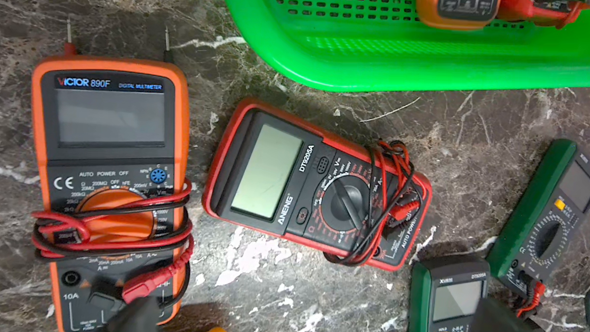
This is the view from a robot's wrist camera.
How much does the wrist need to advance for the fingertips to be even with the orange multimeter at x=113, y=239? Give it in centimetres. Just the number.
8.8

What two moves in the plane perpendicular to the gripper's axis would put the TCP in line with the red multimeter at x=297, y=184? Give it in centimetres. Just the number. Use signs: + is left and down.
[+1.4, +6.0]

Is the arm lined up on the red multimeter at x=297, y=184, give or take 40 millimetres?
no

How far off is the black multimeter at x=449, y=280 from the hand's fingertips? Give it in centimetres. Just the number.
28.6

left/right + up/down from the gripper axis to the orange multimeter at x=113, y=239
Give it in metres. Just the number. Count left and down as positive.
[+0.122, +0.058]

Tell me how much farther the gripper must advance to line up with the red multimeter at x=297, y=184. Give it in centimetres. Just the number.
14.4

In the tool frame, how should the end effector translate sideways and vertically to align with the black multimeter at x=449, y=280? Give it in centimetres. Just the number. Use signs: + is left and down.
[-13.4, +18.8]

